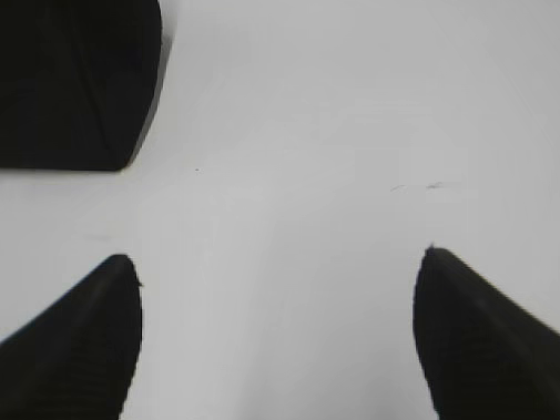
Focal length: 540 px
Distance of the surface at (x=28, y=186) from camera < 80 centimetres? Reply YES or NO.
YES

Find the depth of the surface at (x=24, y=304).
roughly 35.1 centimetres

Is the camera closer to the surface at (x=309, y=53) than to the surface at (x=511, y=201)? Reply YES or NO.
NO

